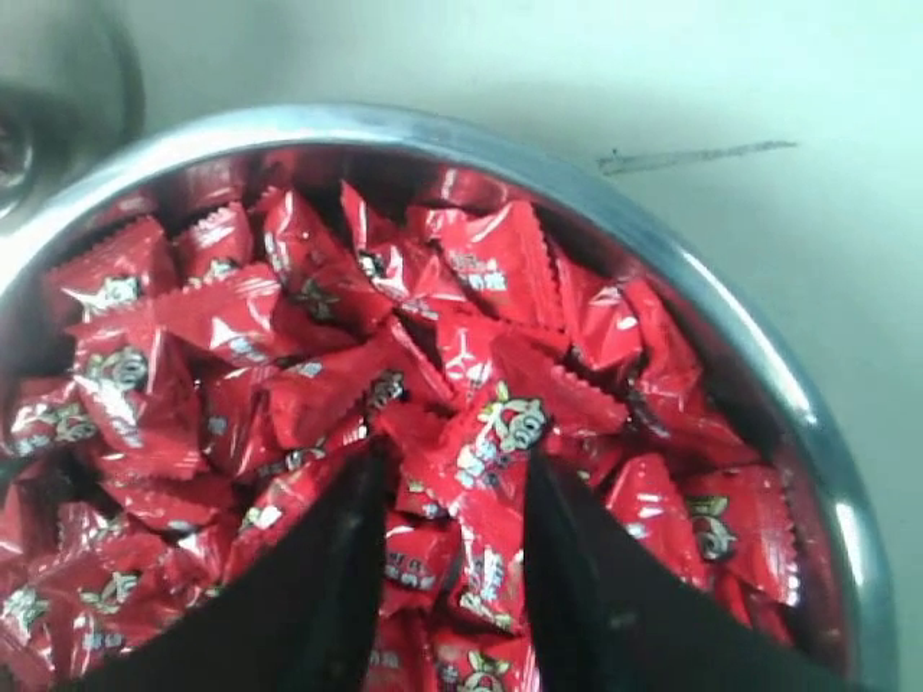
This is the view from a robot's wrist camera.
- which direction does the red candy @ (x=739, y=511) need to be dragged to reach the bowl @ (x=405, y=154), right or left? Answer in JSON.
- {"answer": "left"}
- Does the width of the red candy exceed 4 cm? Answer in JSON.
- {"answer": false}
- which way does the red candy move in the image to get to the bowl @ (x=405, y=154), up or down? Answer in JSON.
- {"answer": "up"}
